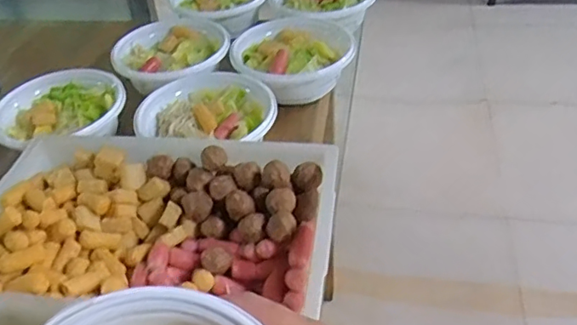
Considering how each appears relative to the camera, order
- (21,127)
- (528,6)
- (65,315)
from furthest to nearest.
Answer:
(528,6), (21,127), (65,315)

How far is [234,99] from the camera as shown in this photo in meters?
0.689

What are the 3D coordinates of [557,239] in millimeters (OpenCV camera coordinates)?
(737, 213, 1547)

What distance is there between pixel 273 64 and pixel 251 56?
0.047m

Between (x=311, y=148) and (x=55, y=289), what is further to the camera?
(x=311, y=148)

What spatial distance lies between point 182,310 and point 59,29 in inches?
33.39

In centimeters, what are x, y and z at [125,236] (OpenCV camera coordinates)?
(-16.0, 7.3, 52.2)

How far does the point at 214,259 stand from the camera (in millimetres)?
482

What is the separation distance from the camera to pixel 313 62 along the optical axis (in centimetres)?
72.7

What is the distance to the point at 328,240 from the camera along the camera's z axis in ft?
1.512

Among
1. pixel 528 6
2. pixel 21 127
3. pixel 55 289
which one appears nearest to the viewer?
pixel 55 289

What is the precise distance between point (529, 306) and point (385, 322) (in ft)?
1.223

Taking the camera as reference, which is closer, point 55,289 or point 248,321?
point 248,321

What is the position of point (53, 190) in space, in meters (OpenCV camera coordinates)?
(-0.236, 0.027, 0.532)

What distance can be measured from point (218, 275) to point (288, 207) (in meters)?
0.090

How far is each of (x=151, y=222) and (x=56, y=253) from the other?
99mm

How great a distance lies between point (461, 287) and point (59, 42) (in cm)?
107.8

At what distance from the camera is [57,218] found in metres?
0.502

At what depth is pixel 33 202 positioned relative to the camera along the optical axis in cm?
52.1

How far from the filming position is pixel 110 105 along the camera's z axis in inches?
26.89

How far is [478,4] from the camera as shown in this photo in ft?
6.691

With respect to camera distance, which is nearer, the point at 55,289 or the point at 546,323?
the point at 55,289

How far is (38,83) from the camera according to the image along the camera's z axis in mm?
723
